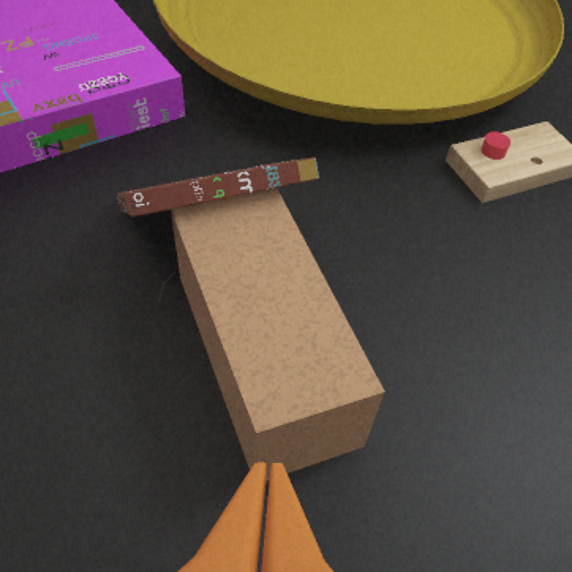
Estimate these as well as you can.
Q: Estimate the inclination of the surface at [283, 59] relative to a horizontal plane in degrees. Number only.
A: 0
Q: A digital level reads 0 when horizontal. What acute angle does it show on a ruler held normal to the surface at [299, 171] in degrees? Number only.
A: 40
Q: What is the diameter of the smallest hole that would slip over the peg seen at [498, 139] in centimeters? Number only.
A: 1.4
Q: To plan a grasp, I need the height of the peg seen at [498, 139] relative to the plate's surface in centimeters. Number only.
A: 0.8
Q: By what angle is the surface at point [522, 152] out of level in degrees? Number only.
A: 1
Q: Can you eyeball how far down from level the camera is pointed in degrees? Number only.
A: 50
